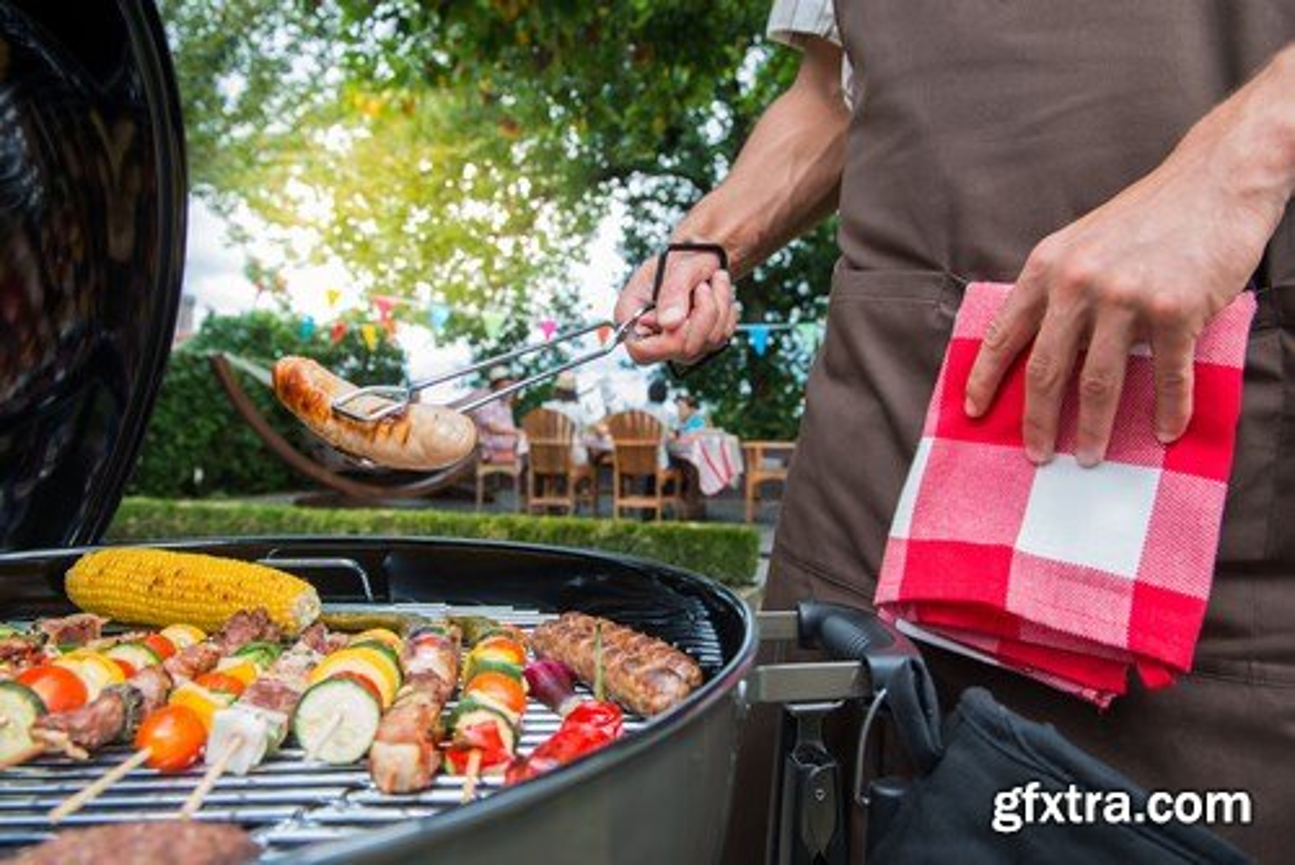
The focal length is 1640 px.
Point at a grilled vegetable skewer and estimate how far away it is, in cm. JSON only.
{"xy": [135, 690], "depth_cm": 96.8}
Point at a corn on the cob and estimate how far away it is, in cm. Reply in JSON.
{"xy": [185, 589], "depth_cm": 117.7}
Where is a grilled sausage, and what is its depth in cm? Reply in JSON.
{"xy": [379, 436], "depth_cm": 108.7}
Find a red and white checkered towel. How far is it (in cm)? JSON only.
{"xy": [1068, 521], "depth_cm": 94.4}
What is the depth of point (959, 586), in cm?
97.0
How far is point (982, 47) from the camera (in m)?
1.040
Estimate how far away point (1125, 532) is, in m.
0.927
